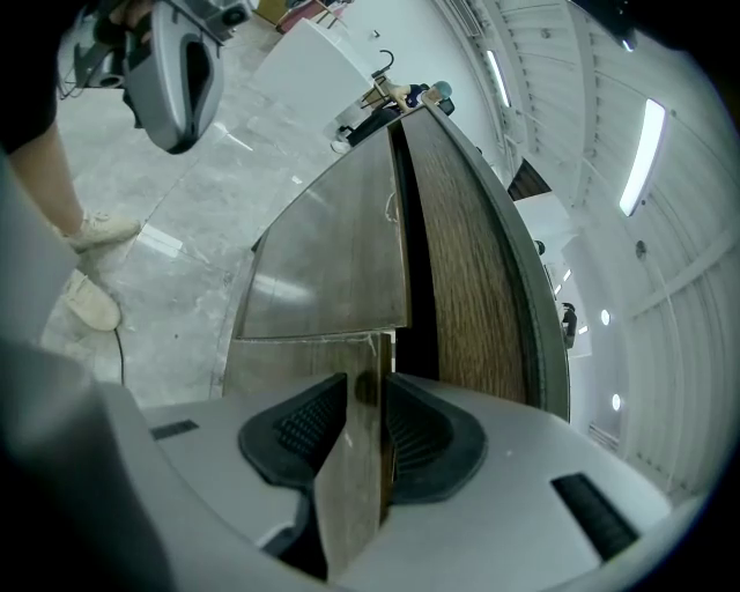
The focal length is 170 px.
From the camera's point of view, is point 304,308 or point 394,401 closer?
point 394,401

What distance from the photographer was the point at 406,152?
211 millimetres

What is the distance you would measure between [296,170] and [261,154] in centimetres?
23.5

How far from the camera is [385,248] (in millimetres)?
162

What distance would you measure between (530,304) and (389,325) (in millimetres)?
96

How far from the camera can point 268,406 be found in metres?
0.060

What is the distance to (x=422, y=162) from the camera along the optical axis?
16.7 cm

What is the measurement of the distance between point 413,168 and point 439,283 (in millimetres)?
161

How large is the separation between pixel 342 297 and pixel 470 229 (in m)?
0.126

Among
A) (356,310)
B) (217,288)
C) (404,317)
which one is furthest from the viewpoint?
(217,288)

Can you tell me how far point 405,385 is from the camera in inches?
3.60

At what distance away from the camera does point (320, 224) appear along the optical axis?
0.262m

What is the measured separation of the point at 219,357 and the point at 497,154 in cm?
611.7

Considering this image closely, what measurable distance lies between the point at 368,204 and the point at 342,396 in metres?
0.204

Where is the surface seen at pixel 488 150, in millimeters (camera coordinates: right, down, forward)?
(3135, -3639, 3261)

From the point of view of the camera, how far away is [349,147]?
1.335m

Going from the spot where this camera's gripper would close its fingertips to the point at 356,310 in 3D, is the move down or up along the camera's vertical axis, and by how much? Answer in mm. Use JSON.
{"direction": "up", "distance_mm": 35}

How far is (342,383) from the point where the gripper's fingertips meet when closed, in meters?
0.012

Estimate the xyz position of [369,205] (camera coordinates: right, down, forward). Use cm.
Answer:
(0.2, -10.5, 20.2)

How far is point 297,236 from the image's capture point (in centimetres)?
30.8

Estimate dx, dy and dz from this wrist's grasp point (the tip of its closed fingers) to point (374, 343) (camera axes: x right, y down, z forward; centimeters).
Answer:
(1.2, -1.4, 1.8)

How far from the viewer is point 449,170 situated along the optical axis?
5.50 inches

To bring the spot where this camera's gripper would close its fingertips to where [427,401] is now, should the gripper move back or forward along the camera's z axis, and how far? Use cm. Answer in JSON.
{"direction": "back", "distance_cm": 3.6}

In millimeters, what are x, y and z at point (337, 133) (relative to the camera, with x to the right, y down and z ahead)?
(-303, -1565, 1376)

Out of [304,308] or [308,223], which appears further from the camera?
[308,223]

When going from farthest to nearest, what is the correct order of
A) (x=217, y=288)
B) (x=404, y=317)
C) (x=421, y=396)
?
(x=217, y=288) → (x=404, y=317) → (x=421, y=396)

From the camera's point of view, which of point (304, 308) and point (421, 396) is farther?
point (304, 308)
